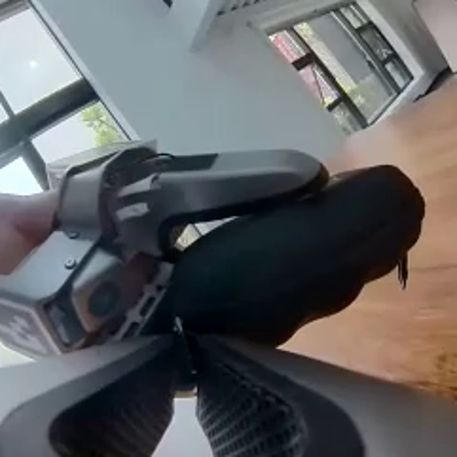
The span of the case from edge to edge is 0.05m.
